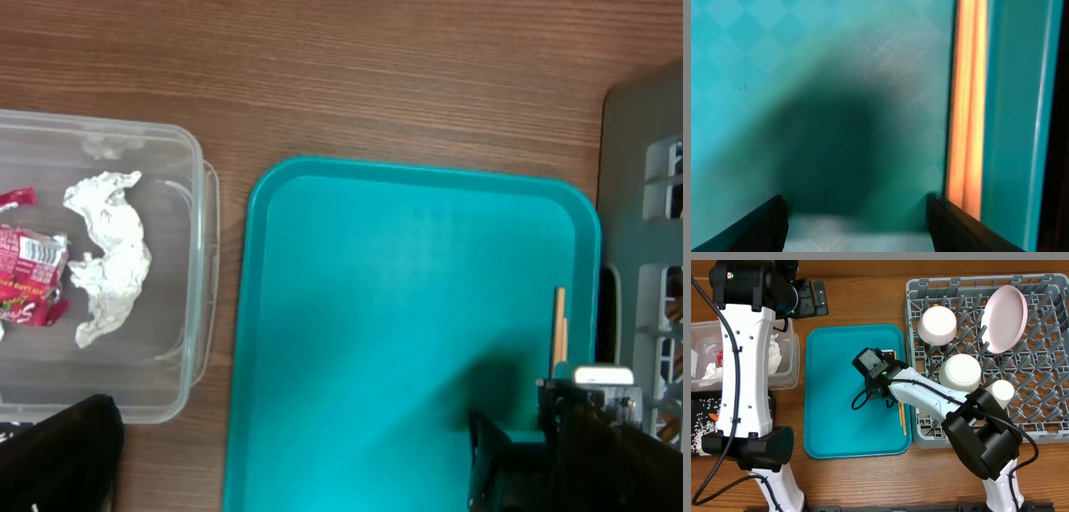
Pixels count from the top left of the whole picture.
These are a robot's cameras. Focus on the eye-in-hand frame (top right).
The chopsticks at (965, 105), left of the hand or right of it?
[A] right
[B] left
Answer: A
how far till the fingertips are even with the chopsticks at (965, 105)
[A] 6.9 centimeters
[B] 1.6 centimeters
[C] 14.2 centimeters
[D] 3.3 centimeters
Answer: B
